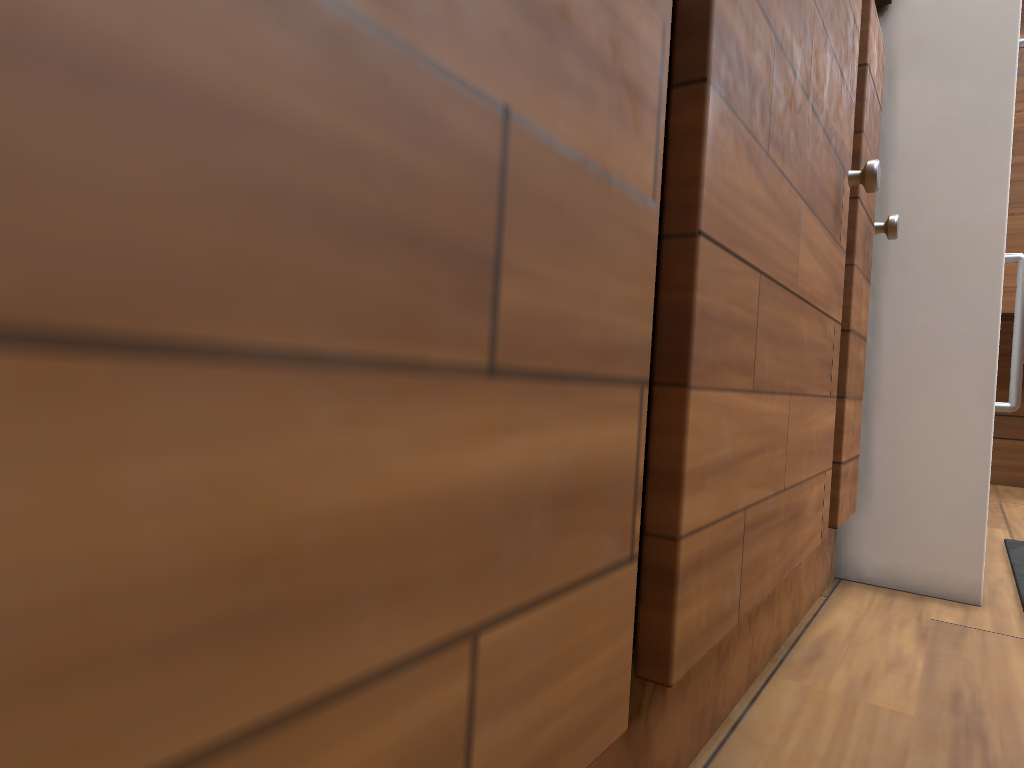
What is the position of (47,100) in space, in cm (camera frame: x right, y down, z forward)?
(-8.1, -4.9, 11.6)

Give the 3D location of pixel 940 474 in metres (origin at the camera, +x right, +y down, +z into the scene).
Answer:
(0.658, 0.139, 1.030)

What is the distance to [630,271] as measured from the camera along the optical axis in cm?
31.7

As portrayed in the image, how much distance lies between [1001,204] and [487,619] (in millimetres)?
1115

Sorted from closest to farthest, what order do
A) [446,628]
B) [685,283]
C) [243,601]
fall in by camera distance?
[243,601] < [446,628] < [685,283]

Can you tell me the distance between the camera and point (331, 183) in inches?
6.63

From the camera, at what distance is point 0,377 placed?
0.113m

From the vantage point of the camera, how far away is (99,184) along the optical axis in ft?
0.407

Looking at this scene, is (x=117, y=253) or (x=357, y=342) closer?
(x=117, y=253)

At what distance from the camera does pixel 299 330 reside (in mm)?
163

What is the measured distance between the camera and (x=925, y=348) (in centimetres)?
104.6

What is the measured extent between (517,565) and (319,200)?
0.149 metres

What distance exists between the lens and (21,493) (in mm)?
116

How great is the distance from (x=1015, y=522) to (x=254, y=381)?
2.152 metres

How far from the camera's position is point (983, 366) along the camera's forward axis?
3.292 feet

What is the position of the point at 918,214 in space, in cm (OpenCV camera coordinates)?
(64.0, -26.7, 105.6)

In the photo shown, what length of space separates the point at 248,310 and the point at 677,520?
308 mm

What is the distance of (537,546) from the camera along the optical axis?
0.261m

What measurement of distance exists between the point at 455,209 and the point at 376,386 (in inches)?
2.49

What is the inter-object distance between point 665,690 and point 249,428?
417 millimetres

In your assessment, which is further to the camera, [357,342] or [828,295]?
[828,295]

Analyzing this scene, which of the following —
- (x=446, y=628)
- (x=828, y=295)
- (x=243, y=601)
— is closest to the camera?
(x=243, y=601)
